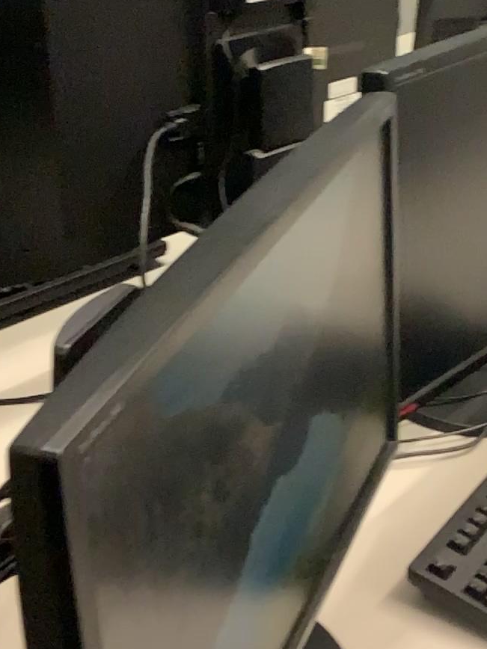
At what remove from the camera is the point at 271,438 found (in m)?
0.84

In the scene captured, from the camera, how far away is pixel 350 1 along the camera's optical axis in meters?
1.53

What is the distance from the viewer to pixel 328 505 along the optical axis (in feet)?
3.25

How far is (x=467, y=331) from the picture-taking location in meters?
1.24

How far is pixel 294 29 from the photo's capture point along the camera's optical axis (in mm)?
1447

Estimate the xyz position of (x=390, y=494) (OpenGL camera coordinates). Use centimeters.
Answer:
(15, -17, -120)

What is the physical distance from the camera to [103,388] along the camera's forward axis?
1.94 ft

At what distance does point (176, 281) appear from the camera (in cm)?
66

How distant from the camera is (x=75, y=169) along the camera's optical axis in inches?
53.2

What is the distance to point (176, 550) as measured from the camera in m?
0.71
